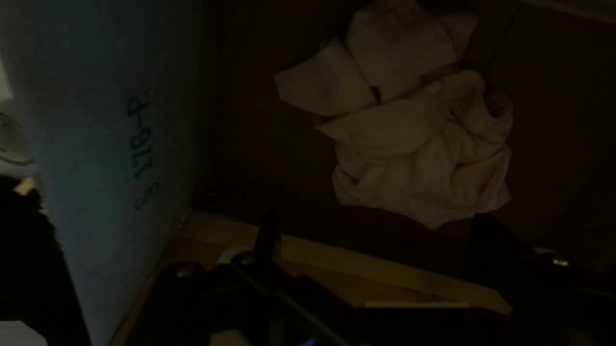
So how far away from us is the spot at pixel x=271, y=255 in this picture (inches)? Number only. 4.9
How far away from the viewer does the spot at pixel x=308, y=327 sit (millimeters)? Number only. 82
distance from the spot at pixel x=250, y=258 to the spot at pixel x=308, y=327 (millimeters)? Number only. 40
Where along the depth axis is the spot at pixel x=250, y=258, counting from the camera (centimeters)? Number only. 11.6
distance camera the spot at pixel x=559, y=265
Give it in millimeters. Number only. 115
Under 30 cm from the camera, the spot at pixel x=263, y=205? No
